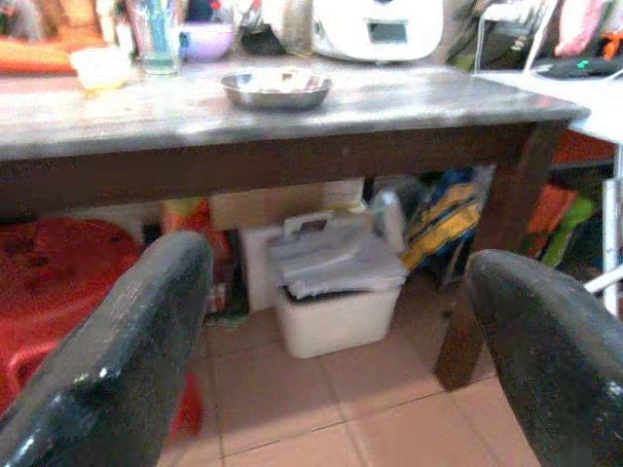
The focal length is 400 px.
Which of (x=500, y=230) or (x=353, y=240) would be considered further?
(x=353, y=240)

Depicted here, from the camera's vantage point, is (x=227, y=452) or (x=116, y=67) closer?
(x=116, y=67)

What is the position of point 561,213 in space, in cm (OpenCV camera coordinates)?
(75.7, -5.8, 120.1)

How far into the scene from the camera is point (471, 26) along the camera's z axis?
1077 mm

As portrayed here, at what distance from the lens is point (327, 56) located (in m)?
0.94

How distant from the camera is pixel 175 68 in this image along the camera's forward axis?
2.304ft

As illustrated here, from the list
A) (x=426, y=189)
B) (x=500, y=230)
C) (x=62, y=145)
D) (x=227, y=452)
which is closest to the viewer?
(x=62, y=145)

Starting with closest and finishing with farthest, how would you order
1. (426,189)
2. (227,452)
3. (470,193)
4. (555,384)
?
(555,384) → (227,452) → (470,193) → (426,189)

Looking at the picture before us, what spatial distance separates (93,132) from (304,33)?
2.524ft

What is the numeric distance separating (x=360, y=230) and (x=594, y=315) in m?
1.04

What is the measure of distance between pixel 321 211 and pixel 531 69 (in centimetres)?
62.4

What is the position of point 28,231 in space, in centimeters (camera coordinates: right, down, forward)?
(-53.7, -0.3, 73.8)

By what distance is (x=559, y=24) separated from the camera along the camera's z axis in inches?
34.75

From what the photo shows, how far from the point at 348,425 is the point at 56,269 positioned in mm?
692

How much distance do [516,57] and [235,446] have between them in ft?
3.73

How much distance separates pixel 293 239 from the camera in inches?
41.77

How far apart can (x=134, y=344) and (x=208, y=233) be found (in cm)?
104.5

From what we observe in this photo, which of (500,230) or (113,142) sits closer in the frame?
(113,142)

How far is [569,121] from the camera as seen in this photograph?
607 millimetres

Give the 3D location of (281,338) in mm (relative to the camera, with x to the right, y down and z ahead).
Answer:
(-93, 302, 1126)

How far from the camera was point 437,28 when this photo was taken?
878 mm

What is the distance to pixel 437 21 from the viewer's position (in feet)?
2.89

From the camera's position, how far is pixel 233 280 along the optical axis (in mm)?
1165
